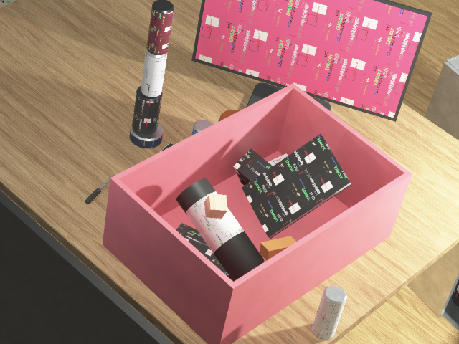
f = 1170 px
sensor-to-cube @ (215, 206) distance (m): 2.66
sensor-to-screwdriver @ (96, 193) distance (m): 2.87
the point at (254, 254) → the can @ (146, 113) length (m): 0.51
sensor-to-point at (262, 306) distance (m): 2.62
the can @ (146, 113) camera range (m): 2.97
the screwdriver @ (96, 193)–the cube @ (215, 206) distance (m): 0.37
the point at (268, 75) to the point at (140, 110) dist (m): 0.40
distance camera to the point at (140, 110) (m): 2.96
